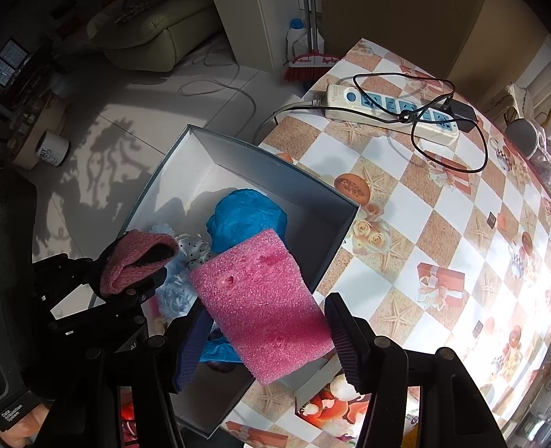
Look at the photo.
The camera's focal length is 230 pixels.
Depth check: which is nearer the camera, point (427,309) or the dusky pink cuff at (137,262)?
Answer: The dusky pink cuff at (137,262)
